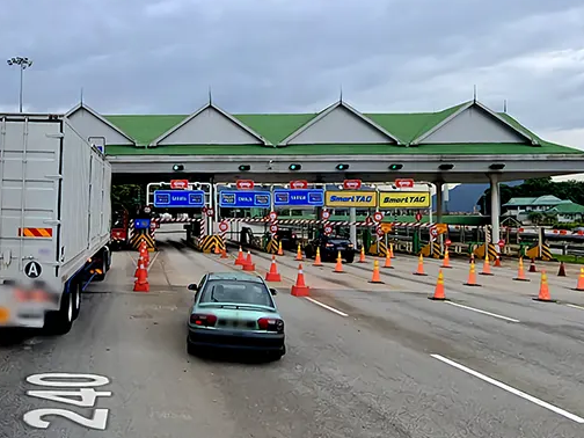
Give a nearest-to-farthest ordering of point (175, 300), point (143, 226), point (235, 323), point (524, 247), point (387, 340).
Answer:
point (235, 323)
point (387, 340)
point (175, 300)
point (143, 226)
point (524, 247)

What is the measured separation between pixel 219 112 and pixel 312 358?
36.1 metres

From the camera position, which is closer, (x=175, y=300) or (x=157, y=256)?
(x=175, y=300)

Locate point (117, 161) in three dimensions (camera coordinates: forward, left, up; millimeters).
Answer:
(36826, 10371, 3413)

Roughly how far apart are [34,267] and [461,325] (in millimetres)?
8756

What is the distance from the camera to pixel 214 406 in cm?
692

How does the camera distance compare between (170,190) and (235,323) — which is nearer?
(235,323)

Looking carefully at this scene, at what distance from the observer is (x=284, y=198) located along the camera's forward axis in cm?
3879

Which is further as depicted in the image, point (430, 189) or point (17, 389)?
point (430, 189)

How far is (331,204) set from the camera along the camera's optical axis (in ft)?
126

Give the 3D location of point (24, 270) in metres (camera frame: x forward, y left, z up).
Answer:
(9.35, 4.06, -0.78)

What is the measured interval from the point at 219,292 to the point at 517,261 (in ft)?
108

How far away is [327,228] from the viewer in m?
36.3

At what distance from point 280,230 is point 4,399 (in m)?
47.1

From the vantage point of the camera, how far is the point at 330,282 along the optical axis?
22.7 meters

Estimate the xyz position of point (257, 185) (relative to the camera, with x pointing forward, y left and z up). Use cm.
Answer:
(4051, 223, 213)

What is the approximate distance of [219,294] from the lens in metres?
9.82

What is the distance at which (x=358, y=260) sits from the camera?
123 feet

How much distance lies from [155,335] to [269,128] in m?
38.1

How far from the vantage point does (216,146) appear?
142 ft

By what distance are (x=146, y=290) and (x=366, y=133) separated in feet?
98.5

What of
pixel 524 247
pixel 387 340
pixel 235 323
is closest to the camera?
pixel 235 323

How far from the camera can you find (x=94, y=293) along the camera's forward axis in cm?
1671
